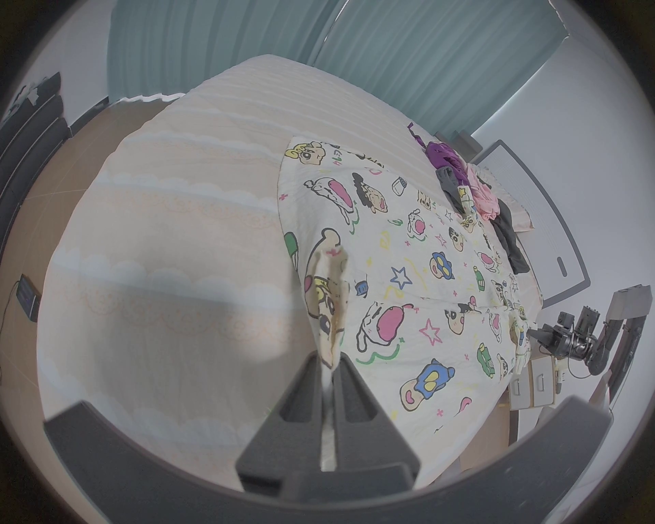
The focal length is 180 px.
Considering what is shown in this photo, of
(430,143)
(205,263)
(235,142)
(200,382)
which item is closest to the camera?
(200,382)

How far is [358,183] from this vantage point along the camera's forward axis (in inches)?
6.82

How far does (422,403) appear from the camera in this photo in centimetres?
9.9

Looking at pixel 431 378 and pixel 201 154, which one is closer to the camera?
pixel 431 378

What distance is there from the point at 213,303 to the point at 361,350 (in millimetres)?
90

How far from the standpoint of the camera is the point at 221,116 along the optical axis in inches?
6.55

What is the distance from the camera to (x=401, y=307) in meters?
0.129

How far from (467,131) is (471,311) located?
234.2 centimetres

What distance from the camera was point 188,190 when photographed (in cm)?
11.0

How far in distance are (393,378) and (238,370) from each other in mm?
94

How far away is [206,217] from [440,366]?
0.213m

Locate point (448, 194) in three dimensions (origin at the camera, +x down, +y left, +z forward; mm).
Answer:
(-174, -311, 382)

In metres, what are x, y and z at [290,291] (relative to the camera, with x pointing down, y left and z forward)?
(0.018, 0.023, 0.111)

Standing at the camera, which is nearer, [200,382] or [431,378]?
[200,382]

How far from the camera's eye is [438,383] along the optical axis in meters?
0.109

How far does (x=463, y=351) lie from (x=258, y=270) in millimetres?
195

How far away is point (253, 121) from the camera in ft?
0.603

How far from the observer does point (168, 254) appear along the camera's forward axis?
8.6 cm

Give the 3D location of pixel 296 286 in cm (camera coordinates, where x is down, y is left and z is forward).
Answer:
(1.6, 2.0, 11.5)

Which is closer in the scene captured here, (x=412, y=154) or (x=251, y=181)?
(x=251, y=181)

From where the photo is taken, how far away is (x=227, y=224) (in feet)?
0.369

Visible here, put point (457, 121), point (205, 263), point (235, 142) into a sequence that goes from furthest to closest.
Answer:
point (457, 121)
point (235, 142)
point (205, 263)

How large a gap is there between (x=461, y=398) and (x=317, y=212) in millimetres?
208
